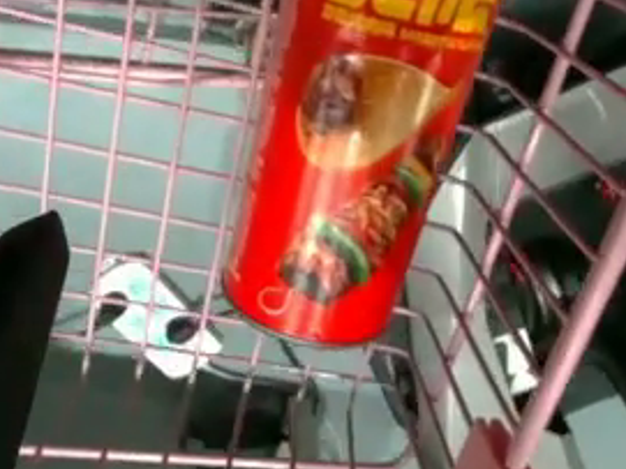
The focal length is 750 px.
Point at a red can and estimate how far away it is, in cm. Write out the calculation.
Location: (363, 102)
Edges: (280, 48), (463, 107)
Size in the image = sqrt((463 - 280)^2 + (107 - 48)^2) = 192 px
True size: about 6.0 cm
Distance = focal length * true size / size in the image = 750 * 6.0 / 192 = 23.4 cm
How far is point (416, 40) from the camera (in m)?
0.218
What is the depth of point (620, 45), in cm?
77.5
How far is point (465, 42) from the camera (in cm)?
22.6
